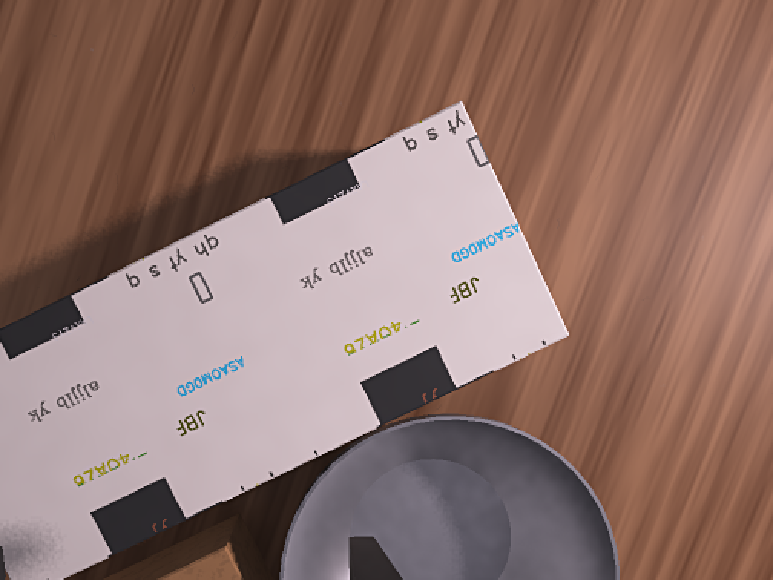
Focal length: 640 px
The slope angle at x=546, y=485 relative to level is 55°.
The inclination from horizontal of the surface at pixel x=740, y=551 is 0°.
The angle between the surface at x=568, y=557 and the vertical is 34°.
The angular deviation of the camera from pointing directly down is 5°.
